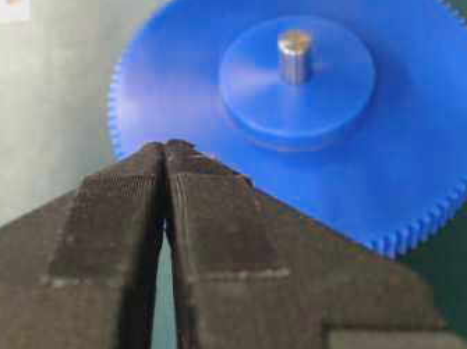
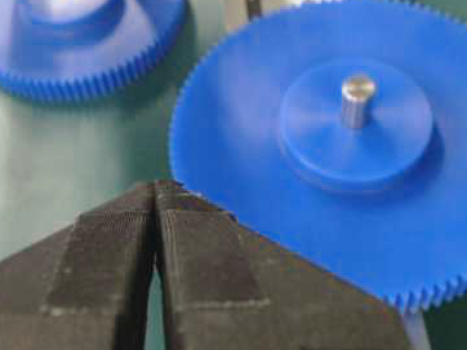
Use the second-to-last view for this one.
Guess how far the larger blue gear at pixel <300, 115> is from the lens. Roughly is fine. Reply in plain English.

The depth is 33 centimetres.

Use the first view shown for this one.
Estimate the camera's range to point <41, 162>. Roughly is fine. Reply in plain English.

Point <41, 162> sits about 40 centimetres away.

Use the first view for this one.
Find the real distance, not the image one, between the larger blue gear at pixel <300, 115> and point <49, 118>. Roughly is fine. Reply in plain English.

I'd say 14 centimetres.

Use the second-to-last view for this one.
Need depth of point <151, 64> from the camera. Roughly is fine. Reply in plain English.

36 centimetres.

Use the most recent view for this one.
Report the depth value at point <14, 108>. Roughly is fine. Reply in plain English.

Estimated at 42 centimetres.

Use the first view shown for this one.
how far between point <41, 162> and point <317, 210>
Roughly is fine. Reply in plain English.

Somewhere around 14 centimetres.

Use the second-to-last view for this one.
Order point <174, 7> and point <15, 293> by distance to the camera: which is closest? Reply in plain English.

Point <15, 293> is the nearer one.

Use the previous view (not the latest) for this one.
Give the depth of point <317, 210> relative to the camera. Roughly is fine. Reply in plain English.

Its depth is about 32 centimetres.

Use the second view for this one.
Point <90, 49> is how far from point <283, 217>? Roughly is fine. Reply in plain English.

I get 15 centimetres.

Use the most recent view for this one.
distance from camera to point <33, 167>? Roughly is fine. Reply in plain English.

40 centimetres or so.

